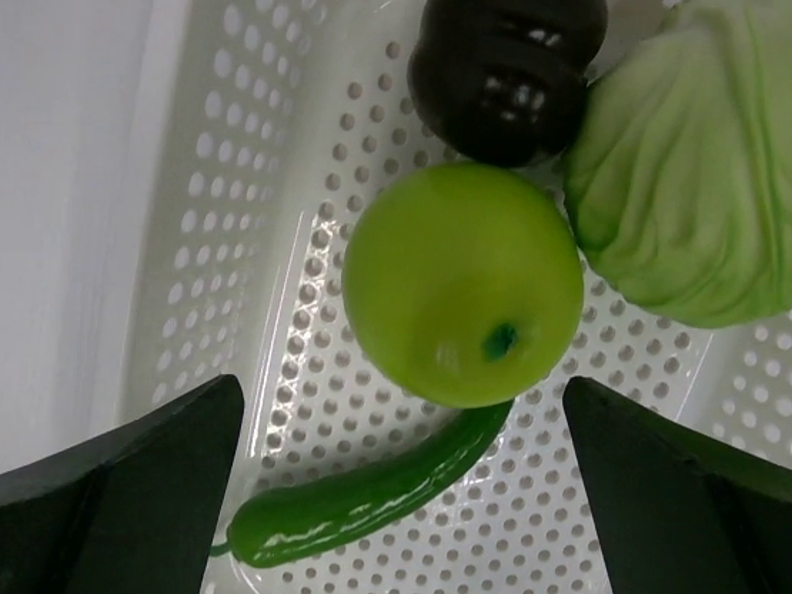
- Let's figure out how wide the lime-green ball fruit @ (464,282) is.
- approximately 7.4 centimeters
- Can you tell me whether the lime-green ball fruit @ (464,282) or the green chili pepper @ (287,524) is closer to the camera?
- the lime-green ball fruit
